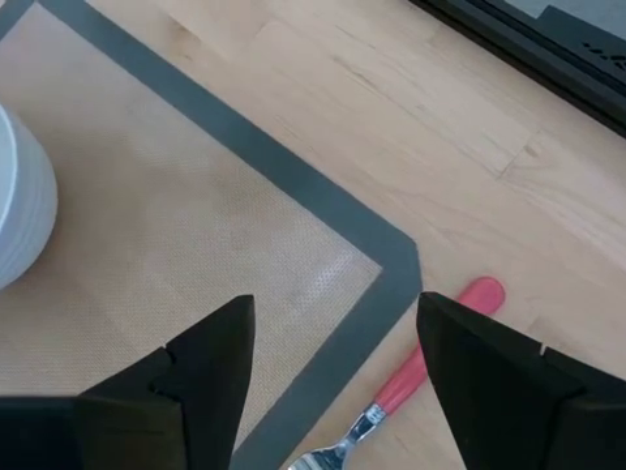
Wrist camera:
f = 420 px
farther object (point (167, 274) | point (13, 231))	point (167, 274)
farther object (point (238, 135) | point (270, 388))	point (238, 135)
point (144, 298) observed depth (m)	0.279
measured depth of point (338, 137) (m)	0.282
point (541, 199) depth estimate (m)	0.254
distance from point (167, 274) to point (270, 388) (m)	0.101
